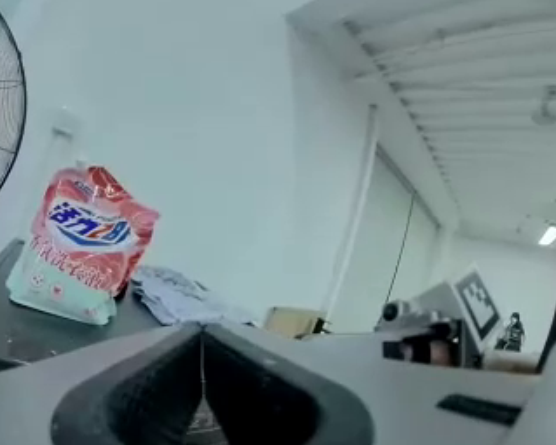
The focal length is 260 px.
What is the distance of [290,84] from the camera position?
4.714ft

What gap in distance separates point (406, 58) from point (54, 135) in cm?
232.2

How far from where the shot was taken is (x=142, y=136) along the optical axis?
91.2cm

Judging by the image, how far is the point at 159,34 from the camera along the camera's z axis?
2.863 ft

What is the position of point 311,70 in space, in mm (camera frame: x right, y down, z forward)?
(253, -953, 1559)

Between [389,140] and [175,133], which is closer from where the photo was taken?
[175,133]

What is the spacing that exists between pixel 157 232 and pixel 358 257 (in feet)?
6.40

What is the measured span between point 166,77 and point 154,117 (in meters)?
0.19

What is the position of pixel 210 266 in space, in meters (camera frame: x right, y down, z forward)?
(-0.316, 0.214, 1.230)

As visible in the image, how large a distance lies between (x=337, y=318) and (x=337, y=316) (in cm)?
1.6

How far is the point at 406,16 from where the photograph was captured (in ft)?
4.73

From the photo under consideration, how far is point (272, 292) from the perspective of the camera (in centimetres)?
156.3

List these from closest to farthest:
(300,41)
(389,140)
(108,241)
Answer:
(108,241)
(300,41)
(389,140)

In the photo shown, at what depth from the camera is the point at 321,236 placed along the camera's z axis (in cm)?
181.5

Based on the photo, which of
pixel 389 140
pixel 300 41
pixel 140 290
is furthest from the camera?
pixel 389 140

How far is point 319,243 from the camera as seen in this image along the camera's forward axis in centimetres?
181.5

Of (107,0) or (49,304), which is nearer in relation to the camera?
(49,304)

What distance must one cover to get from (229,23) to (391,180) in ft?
7.80

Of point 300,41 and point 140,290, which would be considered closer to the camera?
point 140,290

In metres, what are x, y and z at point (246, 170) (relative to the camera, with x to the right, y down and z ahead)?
(-0.151, -0.261, 1.296)

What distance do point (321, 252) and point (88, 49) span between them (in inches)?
68.68

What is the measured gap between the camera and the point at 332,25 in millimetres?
1544

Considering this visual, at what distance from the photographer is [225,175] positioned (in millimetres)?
1215
